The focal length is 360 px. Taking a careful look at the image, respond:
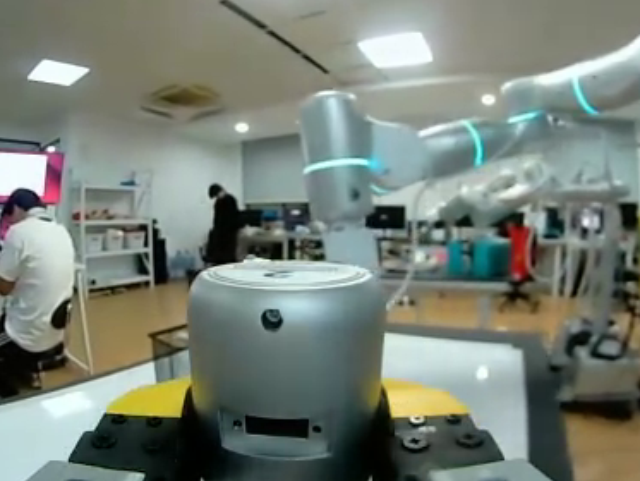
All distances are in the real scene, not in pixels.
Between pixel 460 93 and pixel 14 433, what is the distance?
15.355 ft

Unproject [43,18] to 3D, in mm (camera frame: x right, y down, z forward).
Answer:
(-2164, -1763, 1845)

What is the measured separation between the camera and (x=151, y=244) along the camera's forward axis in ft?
16.14

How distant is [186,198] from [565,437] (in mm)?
5869

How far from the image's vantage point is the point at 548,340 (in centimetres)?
244.3

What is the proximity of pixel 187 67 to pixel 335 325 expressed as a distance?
396.5 cm

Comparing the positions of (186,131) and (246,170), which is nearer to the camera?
(186,131)

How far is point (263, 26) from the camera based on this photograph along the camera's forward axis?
8.697 feet

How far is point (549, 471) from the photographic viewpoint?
27.7 centimetres

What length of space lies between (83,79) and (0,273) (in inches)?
120.40

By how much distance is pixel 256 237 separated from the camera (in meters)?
5.78

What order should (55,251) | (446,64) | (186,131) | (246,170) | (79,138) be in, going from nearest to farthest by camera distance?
1. (55,251)
2. (446,64)
3. (79,138)
4. (186,131)
5. (246,170)

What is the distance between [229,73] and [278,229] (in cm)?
287.4

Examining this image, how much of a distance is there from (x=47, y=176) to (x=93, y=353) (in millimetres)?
1361

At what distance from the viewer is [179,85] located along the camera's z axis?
377.5 centimetres

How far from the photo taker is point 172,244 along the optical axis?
536.9cm

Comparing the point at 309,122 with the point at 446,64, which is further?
the point at 446,64

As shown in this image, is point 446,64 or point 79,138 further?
point 79,138

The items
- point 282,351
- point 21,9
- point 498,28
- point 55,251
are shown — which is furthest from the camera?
point 498,28

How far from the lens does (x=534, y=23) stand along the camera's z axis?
2.25 meters

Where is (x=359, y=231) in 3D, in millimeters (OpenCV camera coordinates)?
(57, -13, 526)

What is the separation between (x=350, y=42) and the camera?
300.6 centimetres

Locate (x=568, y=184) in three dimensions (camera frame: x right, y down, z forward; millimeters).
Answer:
(1332, -279, 1593)
